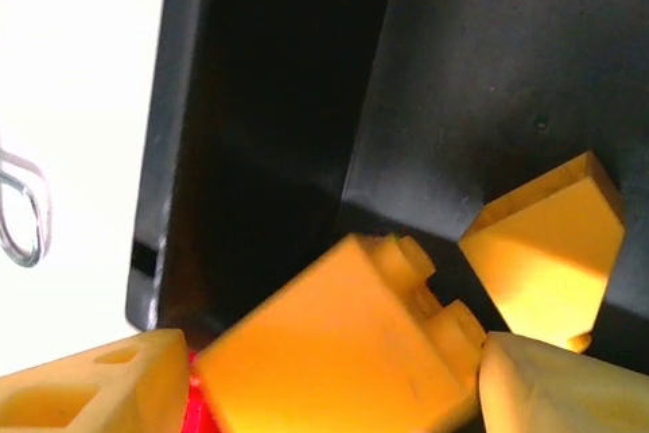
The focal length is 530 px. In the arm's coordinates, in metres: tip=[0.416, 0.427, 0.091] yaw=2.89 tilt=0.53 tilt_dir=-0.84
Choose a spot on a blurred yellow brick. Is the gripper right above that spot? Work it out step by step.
Blurred yellow brick: pixel (330, 383)
Spot straight below the gripper: (334, 356)
Error right in the picture ≈ 0.002 m
Error up in the picture ≈ 0.000 m
Picture right, in the arm's axes = (cos(yaw), sin(yaw)) = (cos(2.89), sin(2.89)) = (-0.969, 0.249)
Picture up, in the arm's axes = (-sin(yaw), cos(yaw)) = (-0.249, -0.969)
Move = error right · picture right + error up · picture up = 0.002 · (-0.969, 0.249) + 0.000 · (-0.249, -0.969) = (-0.002, 0.000) m
Target = tip + move = (0.416, 0.427) + (-0.002, 0.000) = (0.414, 0.427) m
Distance to move = √((-0.002)² + 0.000²) = 0.002 m
Lined up (within 0.02 m)? 0.002 < 0.02, so yes
